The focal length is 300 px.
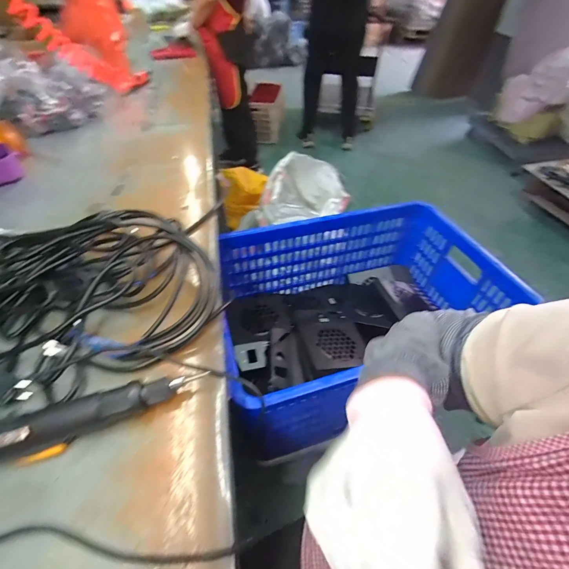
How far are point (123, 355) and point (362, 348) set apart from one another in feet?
1.652

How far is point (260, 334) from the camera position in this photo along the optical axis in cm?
72.8

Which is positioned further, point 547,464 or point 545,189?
point 545,189

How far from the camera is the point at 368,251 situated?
0.958 m

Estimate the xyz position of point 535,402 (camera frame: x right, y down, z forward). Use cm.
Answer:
(16.7, 7.9, 20.4)

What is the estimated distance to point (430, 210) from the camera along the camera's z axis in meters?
0.850

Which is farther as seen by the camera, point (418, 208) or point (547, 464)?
point (418, 208)

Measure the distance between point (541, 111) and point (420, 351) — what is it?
2.504 meters

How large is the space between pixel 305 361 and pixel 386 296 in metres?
0.286

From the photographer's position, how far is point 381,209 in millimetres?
829

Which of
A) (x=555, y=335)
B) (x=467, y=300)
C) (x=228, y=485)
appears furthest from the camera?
(x=467, y=300)

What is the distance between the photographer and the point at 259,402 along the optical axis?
461mm

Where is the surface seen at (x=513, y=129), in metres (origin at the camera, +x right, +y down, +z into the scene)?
(1.616, -1.097, 2.154)

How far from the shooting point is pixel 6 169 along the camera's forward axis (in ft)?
2.412

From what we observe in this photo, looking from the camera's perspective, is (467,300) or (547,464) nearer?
(547,464)

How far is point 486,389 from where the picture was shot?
24.8 cm

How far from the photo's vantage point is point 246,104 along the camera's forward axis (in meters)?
2.128

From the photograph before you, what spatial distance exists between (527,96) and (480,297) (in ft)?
6.983

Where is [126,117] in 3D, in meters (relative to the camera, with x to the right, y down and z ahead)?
(-0.659, -0.693, 1.268)

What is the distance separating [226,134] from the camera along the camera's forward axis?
2351 mm

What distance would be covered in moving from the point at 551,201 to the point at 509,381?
207.0cm

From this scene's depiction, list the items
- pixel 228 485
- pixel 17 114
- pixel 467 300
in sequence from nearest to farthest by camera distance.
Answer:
pixel 228 485 → pixel 467 300 → pixel 17 114

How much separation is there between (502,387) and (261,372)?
20.05 inches
